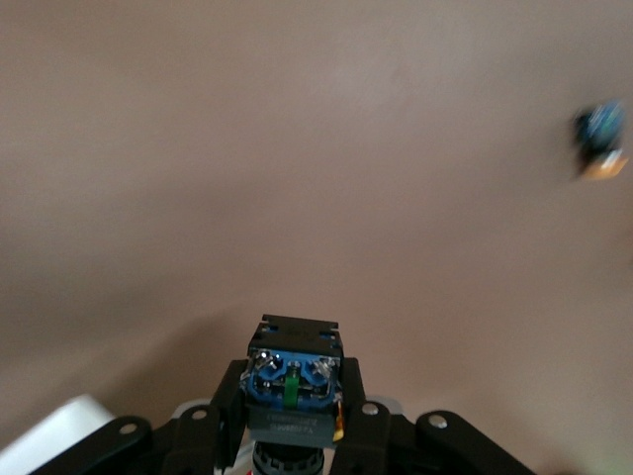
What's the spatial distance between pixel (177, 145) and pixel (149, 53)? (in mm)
93 mm

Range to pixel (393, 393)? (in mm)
526 mm

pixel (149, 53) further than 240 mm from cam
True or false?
true

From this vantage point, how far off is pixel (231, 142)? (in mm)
417 mm

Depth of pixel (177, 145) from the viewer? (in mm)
411 mm

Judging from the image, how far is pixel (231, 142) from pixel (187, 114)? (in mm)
54 mm

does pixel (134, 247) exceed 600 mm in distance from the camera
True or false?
false

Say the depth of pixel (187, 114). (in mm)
404 mm

